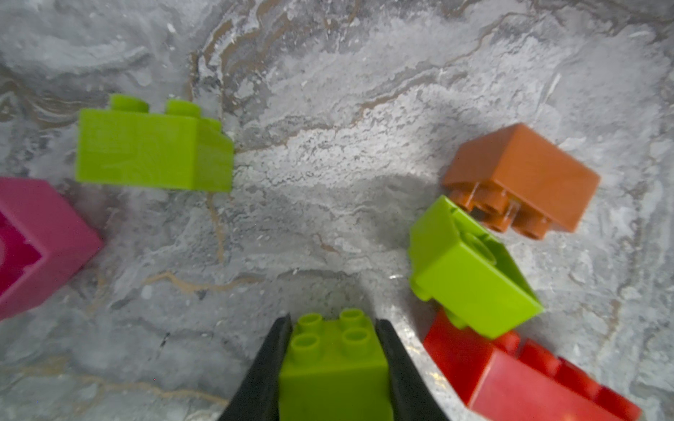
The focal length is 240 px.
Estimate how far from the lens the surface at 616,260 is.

The estimated depth of the surface at 616,260 from the camera is 11.1 centimetres.

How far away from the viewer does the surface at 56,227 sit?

The depth at the surface at 56,227 is 8.0 centimetres.

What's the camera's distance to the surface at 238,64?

From the viewpoint of this photo, the surface at 238,64 is 9.7 centimetres away.

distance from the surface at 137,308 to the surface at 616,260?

The vector from the surface at 137,308 to the surface at 616,260 has a length of 20.7 centimetres.

